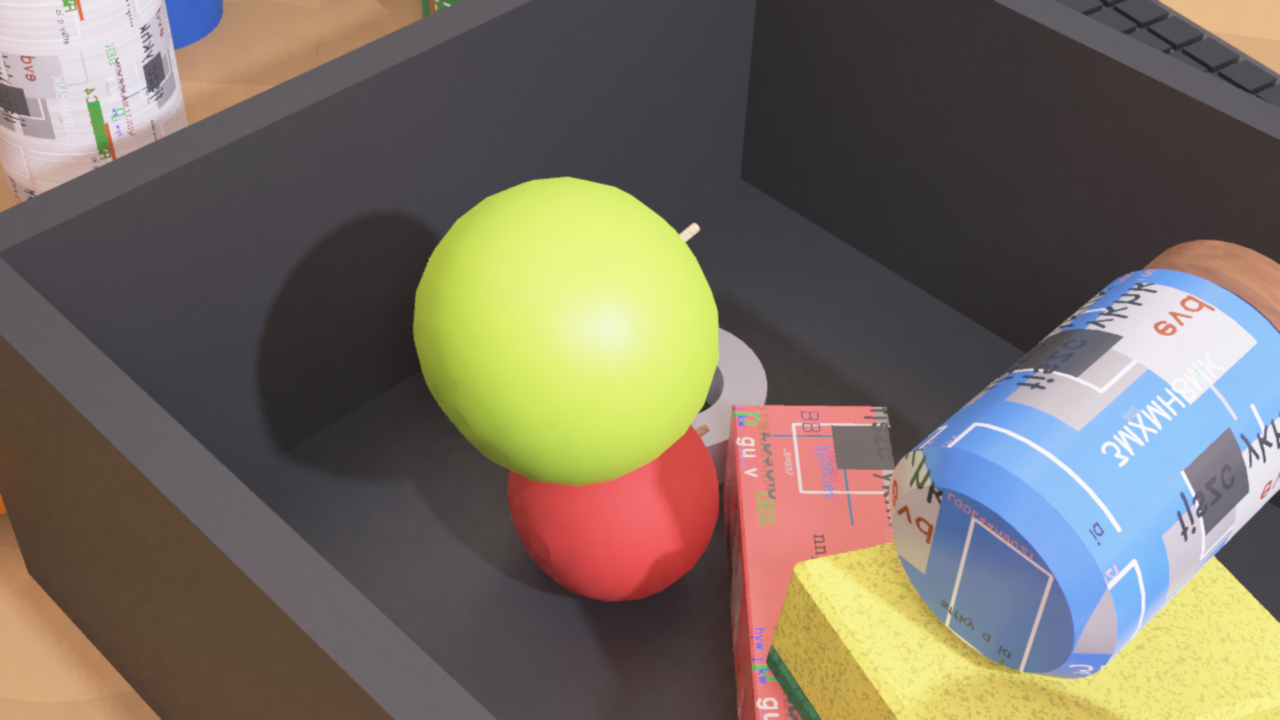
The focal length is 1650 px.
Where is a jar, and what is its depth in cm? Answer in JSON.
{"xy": [1101, 464], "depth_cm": 33.5}
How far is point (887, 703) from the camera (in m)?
0.358
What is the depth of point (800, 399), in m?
0.532
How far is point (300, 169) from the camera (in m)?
0.451
